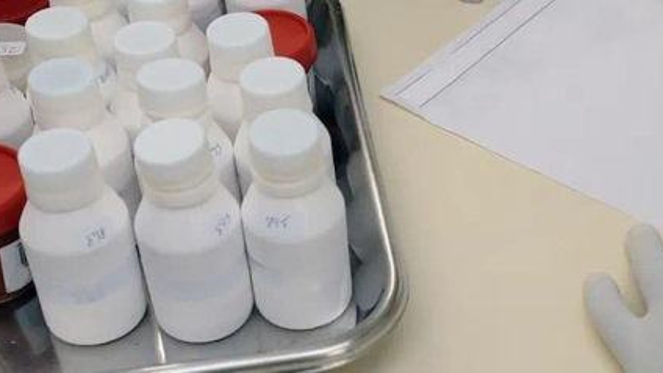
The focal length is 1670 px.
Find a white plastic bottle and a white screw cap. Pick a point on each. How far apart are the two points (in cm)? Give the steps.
White plastic bottle: pixel (189, 236), depth ≈ 71.2 cm
White screw cap: pixel (60, 169), depth ≈ 70.2 cm
Gap across the image ≈ 6.0 cm
Depth gap = 71.2 − 70.2 = 1.0 cm
Distance = √(gap across the image² + depth gap²) = √(6.0² + 1.0²) = 6.1 cm
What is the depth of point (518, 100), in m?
0.919
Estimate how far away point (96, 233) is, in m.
0.717
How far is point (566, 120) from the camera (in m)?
0.905
